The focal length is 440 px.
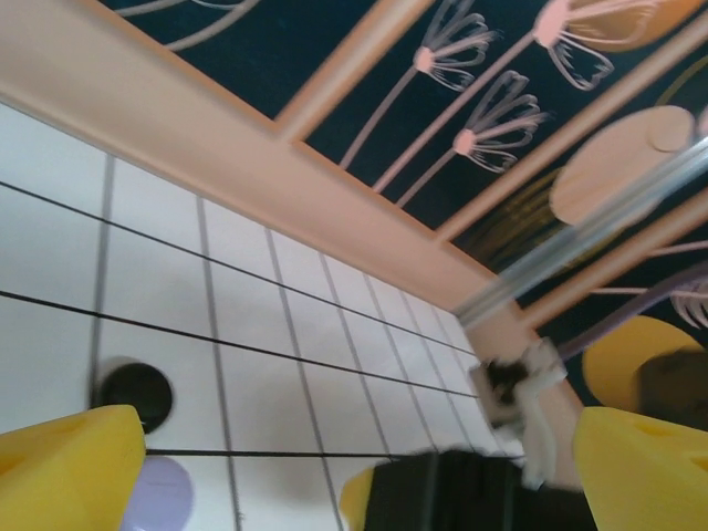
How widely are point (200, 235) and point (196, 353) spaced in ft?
0.492

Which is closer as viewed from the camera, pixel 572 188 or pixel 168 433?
pixel 168 433

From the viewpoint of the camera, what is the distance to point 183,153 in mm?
502

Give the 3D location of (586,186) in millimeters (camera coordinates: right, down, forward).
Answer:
(417, -145, 770)

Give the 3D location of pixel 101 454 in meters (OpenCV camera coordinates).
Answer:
(-0.046, 0.034, 0.079)

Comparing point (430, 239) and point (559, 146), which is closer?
point (559, 146)

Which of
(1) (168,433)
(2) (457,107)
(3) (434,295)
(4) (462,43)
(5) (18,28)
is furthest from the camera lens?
(3) (434,295)

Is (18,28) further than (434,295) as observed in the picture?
No

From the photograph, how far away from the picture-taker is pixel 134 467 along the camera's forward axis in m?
0.090

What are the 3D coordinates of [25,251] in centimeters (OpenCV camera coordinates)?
(-23.2, -1.2, 30.8)

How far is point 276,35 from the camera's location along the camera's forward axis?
0.435 m

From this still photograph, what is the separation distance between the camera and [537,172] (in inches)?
27.71

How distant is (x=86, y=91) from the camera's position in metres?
0.423

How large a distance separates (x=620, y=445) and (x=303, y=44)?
466 millimetres

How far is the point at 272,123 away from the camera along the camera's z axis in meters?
0.508

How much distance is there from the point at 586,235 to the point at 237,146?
0.681 meters

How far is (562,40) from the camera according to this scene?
20.95 inches

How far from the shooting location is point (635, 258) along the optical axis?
2.594ft

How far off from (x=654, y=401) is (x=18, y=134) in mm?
477

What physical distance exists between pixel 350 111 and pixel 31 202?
339 millimetres

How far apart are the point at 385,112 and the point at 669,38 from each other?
40.1 cm

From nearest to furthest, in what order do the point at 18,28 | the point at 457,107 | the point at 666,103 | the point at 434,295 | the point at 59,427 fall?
the point at 59,427
the point at 18,28
the point at 457,107
the point at 666,103
the point at 434,295

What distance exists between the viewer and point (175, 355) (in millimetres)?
347
